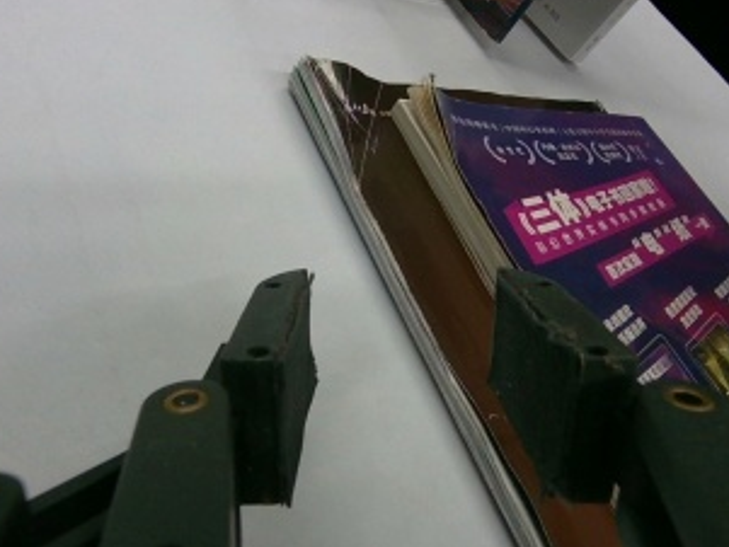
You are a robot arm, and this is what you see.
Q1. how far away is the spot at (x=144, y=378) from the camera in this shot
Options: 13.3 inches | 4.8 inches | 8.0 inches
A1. 4.8 inches

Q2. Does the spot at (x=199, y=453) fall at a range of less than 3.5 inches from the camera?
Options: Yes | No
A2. Yes

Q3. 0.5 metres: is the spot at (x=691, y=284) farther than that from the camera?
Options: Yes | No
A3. No

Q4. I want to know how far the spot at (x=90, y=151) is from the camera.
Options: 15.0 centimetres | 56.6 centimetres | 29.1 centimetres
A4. 15.0 centimetres

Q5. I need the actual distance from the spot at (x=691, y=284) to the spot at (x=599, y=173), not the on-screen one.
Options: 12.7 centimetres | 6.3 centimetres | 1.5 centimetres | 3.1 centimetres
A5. 6.3 centimetres

